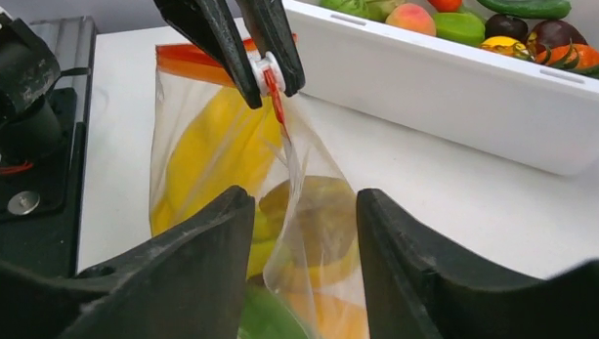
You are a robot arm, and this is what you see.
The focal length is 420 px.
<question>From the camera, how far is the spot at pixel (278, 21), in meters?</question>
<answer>0.149 meters</answer>
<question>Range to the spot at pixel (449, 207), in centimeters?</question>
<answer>45.2 centimeters</answer>
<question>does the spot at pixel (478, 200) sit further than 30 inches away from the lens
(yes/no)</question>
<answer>no</answer>
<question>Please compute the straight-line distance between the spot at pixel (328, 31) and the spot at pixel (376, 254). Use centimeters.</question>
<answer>37.4 centimeters</answer>
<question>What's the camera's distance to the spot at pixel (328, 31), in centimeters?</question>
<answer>44.8 centimeters</answer>
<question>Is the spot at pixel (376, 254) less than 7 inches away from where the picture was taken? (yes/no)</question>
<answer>yes</answer>
